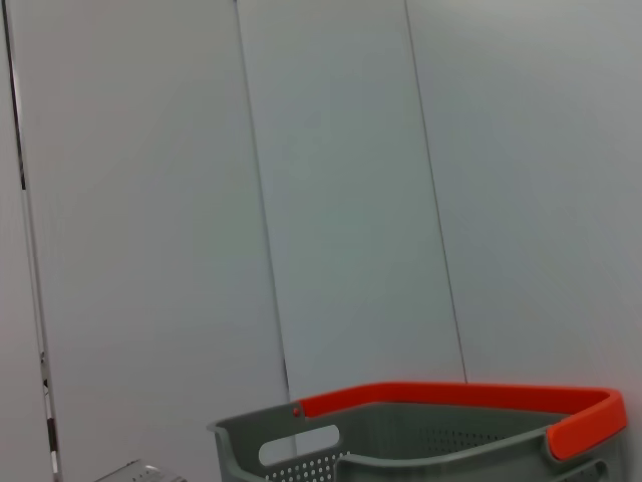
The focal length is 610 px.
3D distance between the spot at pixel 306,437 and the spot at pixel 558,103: 67 cm
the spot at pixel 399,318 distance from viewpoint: 78 cm
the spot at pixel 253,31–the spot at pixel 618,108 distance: 68 cm
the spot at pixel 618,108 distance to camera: 52 cm
